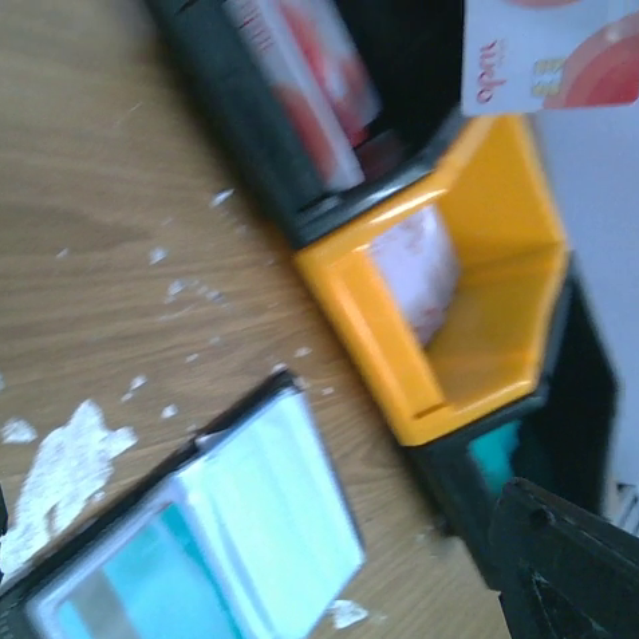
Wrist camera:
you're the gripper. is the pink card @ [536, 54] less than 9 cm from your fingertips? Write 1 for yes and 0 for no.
0
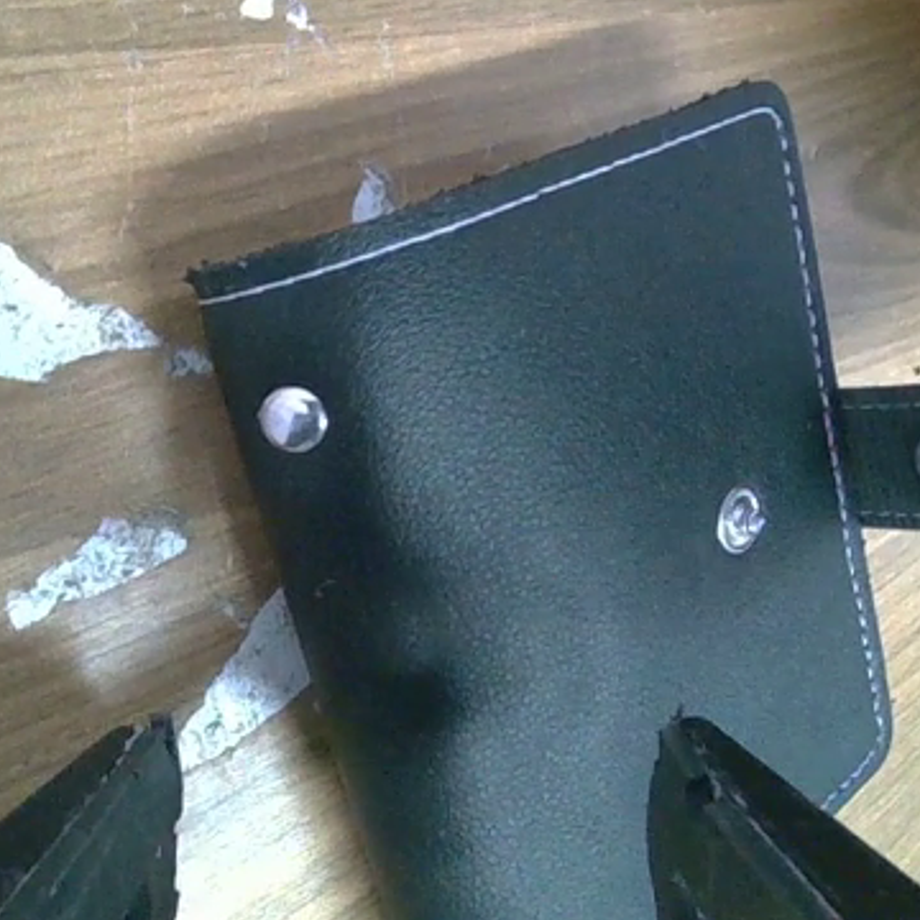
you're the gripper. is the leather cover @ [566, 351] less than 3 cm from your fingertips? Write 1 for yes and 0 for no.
0
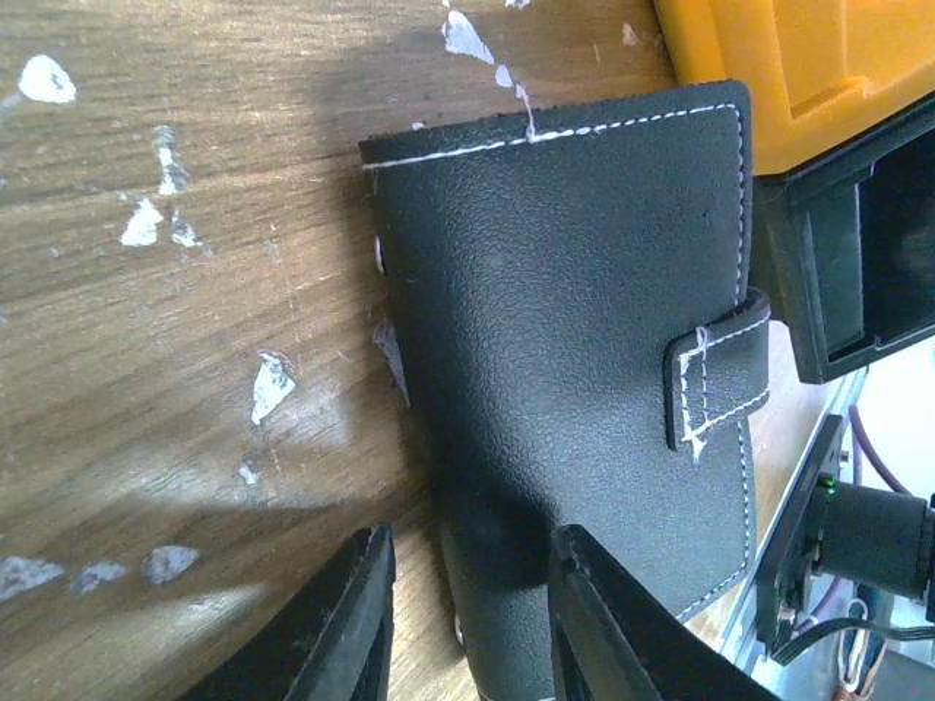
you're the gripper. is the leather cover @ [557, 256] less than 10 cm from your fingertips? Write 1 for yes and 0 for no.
1
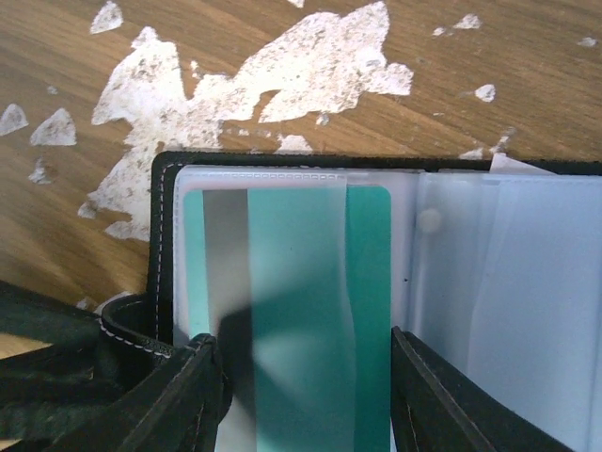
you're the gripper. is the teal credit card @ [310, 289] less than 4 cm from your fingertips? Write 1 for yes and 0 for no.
1
